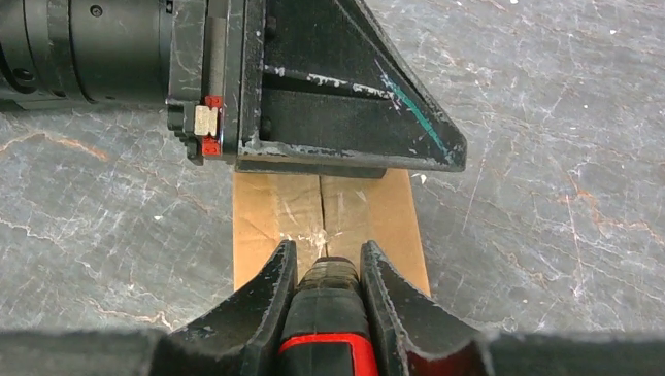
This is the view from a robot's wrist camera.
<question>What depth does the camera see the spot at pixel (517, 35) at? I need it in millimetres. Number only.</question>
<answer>432</answer>
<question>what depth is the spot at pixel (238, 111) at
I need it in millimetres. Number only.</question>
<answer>125</answer>
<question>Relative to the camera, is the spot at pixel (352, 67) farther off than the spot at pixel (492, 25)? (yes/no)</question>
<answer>no</answer>
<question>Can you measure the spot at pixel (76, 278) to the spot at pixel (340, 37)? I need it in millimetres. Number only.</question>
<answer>313</answer>
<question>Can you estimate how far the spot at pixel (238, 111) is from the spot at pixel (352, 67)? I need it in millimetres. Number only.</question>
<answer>43</answer>
